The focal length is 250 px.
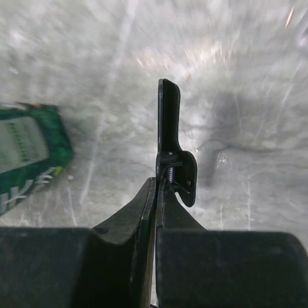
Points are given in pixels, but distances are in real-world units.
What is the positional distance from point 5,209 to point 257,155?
235mm

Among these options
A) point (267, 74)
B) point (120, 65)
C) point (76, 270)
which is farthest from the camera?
point (120, 65)

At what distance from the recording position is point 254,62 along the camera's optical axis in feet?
0.56

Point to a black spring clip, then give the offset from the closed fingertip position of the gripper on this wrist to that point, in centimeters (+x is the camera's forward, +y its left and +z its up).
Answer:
[169, 122], offset (-0.5, -0.6, 3.5)

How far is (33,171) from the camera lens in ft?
0.82

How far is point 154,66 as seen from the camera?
211 mm

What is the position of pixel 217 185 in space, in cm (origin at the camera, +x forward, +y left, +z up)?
(20.7, -5.3, -2.6)

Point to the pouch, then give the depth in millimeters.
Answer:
(9,155), 231 millimeters

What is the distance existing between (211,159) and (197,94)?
0.05 metres

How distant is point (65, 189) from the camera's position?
307mm

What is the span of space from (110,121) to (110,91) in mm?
29

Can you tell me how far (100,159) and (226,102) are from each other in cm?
14.3

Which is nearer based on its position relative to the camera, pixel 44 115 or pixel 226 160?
pixel 226 160

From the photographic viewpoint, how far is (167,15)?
195mm

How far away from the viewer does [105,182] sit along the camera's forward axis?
272 millimetres

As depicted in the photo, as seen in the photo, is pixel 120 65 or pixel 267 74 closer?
pixel 267 74

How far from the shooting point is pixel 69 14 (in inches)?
9.55

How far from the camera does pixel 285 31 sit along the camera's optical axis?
15.8 cm

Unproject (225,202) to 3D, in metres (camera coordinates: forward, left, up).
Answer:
(0.207, -0.060, -0.041)
